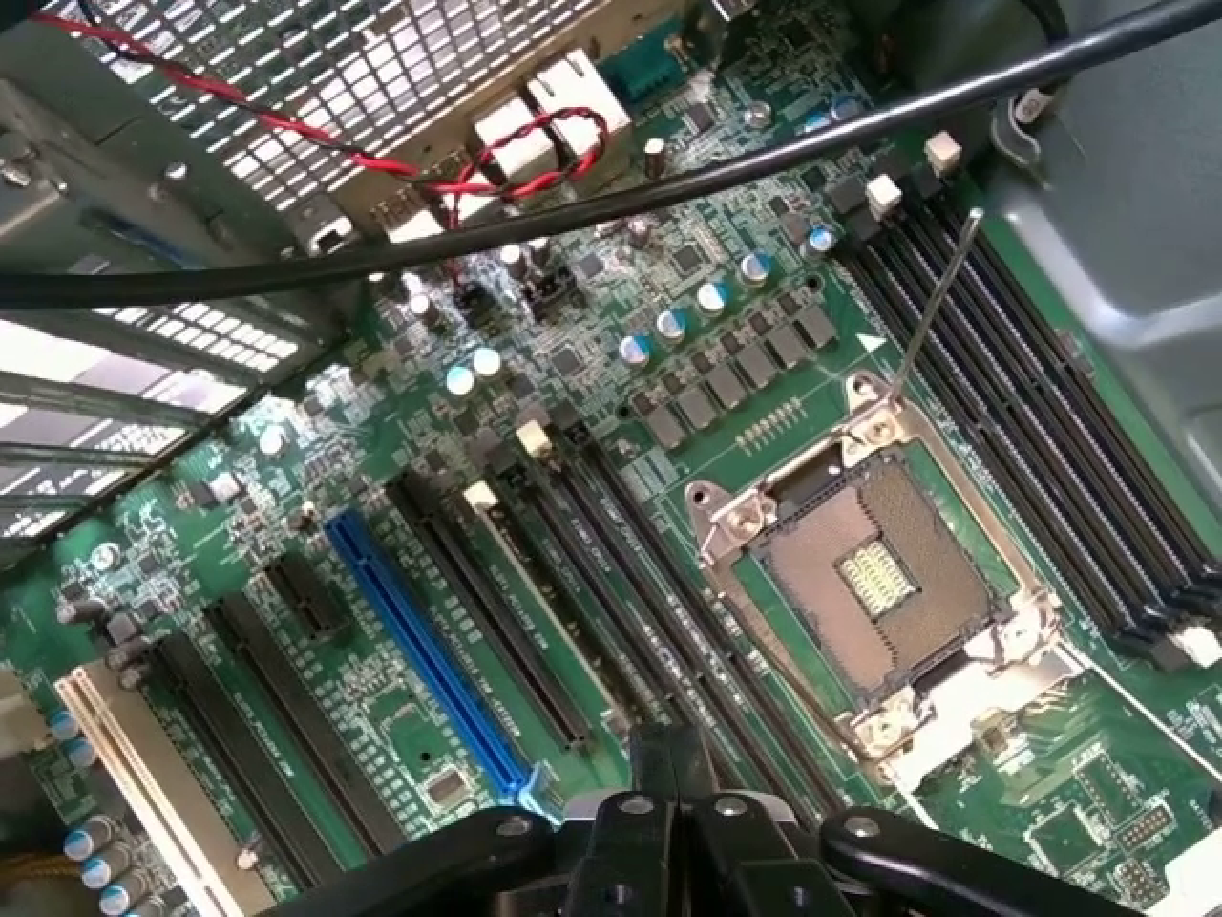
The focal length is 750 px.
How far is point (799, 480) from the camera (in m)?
0.21
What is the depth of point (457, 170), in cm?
20.4
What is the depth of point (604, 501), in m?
0.21
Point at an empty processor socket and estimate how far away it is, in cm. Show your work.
Pixel: (879, 583)
Opposite edges: (820, 493), (937, 662)
Apparent size = √((937 − 820)² + (662 − 493)²) = 206 px
Real size ≈ 5.8 cm
Distance = focal length × real size ÷ apparent size = 750 × 5.8 ÷ 206 = 21.1 cm
